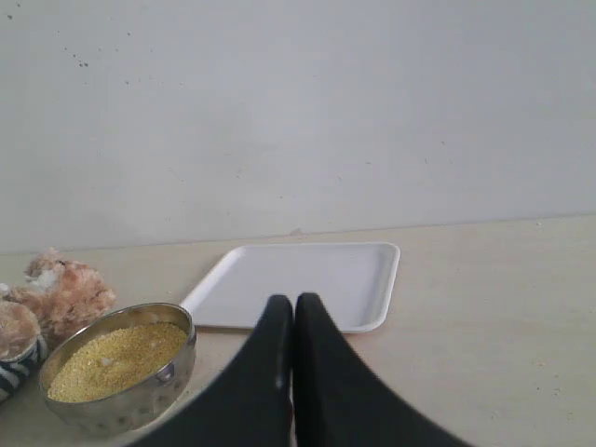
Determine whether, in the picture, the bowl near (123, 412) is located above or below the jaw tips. In the picture, the bowl near (123, 412) is below the jaw tips.
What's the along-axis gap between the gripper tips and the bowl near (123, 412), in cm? Something like 19.5 centimeters.
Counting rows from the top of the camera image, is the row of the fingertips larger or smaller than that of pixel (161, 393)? The row number is smaller for the fingertips.
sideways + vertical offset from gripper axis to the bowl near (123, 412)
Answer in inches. Shift 5.4 inches left and 8.6 inches down.
